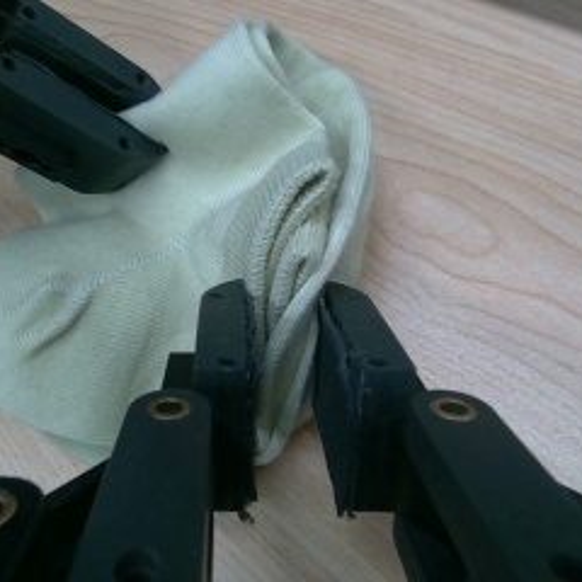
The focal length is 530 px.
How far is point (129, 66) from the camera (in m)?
0.113
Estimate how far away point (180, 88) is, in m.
0.103
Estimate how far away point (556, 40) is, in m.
0.129
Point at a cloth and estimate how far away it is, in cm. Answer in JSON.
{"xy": [246, 212], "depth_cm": 10.2}
